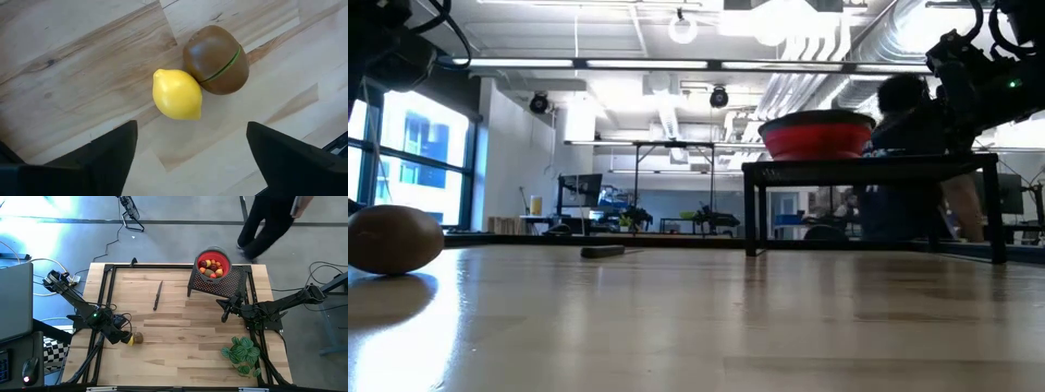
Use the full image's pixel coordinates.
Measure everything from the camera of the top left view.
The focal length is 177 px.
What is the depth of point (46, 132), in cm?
15.7
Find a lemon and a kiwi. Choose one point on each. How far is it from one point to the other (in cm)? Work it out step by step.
Lemon: pixel (176, 94), depth ≈ 14.6 cm
Kiwi: pixel (216, 59), depth ≈ 14.5 cm
Difference across the image ≈ 4.4 cm
Depth difference = 14.6 − 14.5 = 0.1 cm
Distance = √(difference across the image² + depth difference²) = √(4.4² + 0.1²) = 4.4 cm
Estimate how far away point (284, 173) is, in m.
0.072
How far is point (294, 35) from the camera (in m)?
0.218
